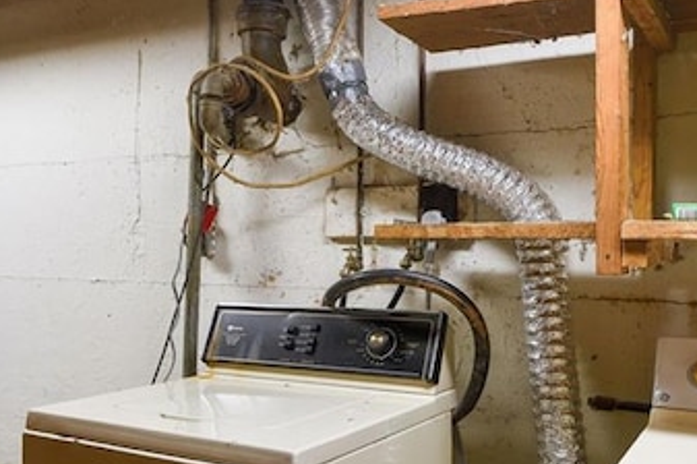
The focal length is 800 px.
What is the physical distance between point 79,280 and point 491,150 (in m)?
1.42

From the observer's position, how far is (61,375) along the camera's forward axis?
258 centimetres

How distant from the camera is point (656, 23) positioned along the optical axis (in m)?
1.53

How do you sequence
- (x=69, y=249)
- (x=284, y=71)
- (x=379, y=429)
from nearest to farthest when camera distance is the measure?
(x=379, y=429) → (x=284, y=71) → (x=69, y=249)

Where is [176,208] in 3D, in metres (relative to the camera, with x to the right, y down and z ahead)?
(-0.52, -0.07, 2.37)

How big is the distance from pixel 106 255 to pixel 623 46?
1710 millimetres

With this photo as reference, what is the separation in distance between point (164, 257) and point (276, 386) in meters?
0.82

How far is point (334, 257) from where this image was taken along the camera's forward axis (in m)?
2.10

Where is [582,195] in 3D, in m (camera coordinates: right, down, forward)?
(0.51, -0.08, 1.79)

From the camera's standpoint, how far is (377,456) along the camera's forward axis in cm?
139

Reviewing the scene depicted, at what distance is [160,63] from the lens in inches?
95.1

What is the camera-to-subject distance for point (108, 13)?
8.29 feet

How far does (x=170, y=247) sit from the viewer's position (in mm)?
2375

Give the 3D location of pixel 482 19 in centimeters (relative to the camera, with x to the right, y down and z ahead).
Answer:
(26, -41, 161)

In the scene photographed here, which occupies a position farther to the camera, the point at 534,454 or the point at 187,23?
the point at 187,23

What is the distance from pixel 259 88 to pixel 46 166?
0.98 m

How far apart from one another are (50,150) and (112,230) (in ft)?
1.31

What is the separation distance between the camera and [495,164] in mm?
1738

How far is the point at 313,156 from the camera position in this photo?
2142 mm

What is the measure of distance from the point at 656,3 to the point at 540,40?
13.9 inches

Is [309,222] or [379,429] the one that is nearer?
[379,429]

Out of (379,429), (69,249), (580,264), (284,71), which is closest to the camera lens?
(379,429)

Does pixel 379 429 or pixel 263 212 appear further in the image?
pixel 263 212
